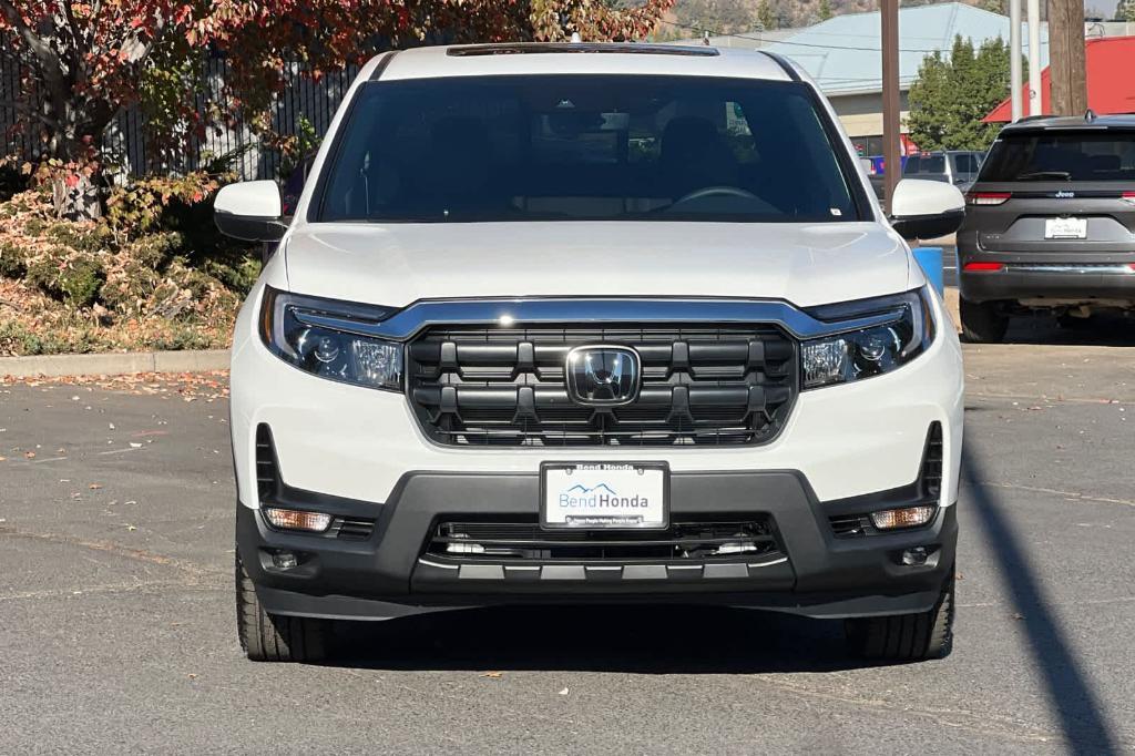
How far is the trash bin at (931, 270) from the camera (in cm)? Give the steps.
Edges: (938, 246), (942, 296)
True size ≈ 36.0 cm
Size in the image = √((942 - 938)² + (296 - 246)²) = 50 px
Focal length ≈ 1930 px
Depth = focal length × true size / size in the image = 1930 × 36.0 / 50 = 1389.6 cm
